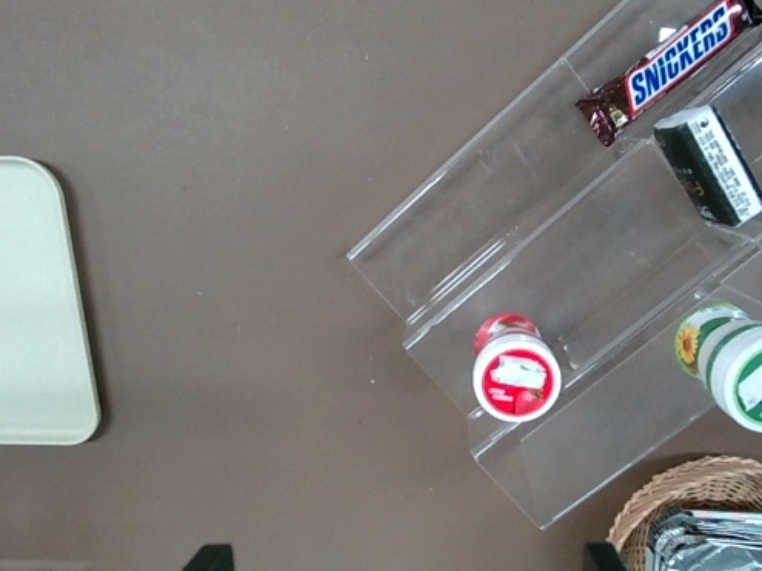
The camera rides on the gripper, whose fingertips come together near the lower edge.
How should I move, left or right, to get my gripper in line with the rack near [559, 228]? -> Right.
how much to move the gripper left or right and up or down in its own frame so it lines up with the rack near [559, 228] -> Right by 90 mm; up by 101 mm.
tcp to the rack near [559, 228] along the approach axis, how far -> Roughly 299 mm.
